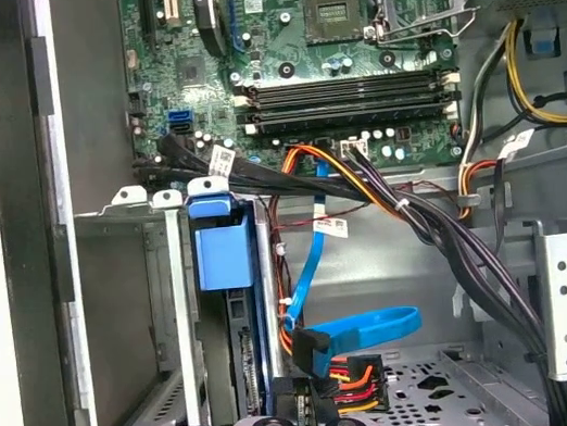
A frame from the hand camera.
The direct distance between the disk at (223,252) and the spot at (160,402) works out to 0.130 metres.
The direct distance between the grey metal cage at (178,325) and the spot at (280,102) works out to 0.192 metres.
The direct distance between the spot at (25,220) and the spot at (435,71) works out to 0.279 metres.
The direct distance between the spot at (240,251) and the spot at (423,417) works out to 0.151 metres.
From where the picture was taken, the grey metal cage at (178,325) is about 0.186 metres away.
